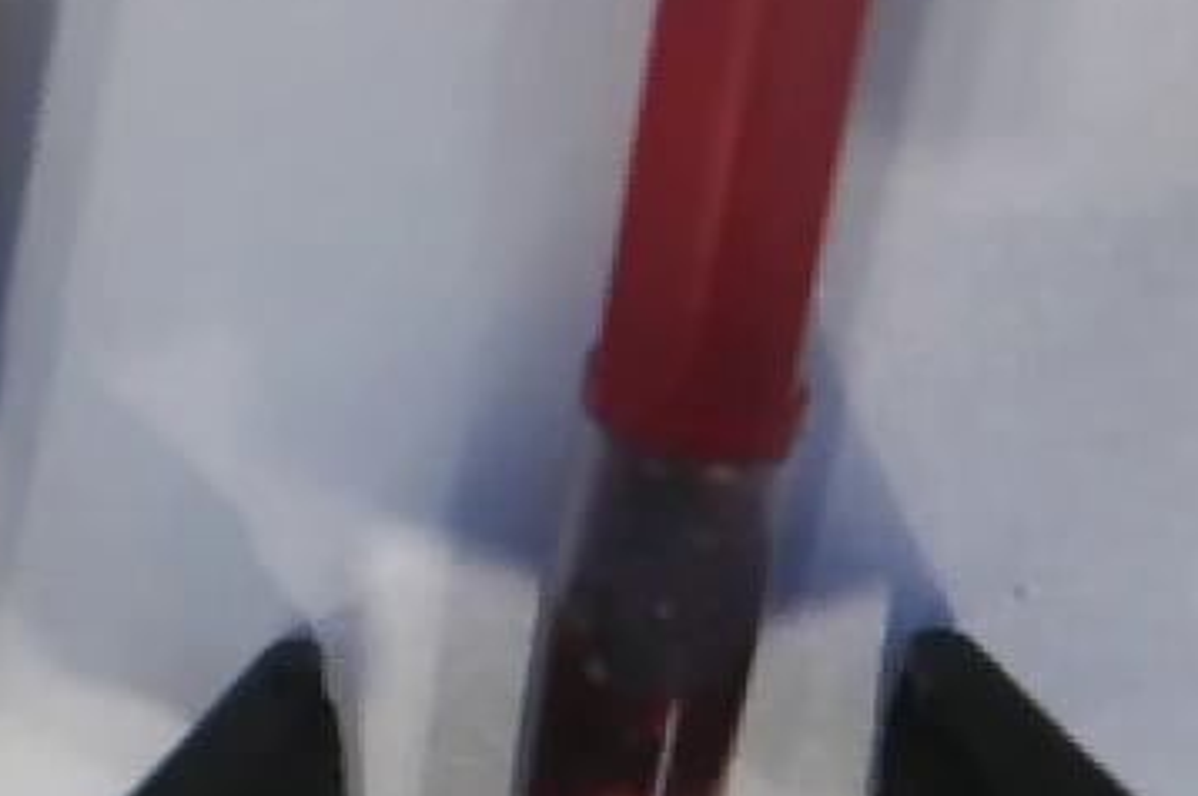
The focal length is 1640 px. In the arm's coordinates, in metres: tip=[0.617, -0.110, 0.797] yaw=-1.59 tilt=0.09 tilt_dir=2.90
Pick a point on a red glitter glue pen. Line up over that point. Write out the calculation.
Red glitter glue pen: pixel (697, 396)
Where the gripper would land: (603, 686)
Offset right in the picture ≈ 0.005 m
Offset up in the picture ≈ 0.032 m
Picture right, in the arm's axes = (cos(yaw), sin(yaw)) = (cos(-1.59), sin(-1.59)) = (-0.019, -1.000)
Picture up, in the arm's axes = (-sin(yaw), cos(yaw)) = (1.000, -0.019)
Move = offset right × picture right + offset up × picture up = 0.005 × (-0.019, -1.000) + 0.032 × (1.000, -0.019) = (0.032, -0.006) m
Target = tip + move = (0.617, -0.110) + (0.032, -0.006) = (0.649, -0.116) m
Length of the move = √(0.032² + (-0.006)²) = 0.033 m
Already lined up (within 0.02 m)? 0.033 ≥ 0.02, so no
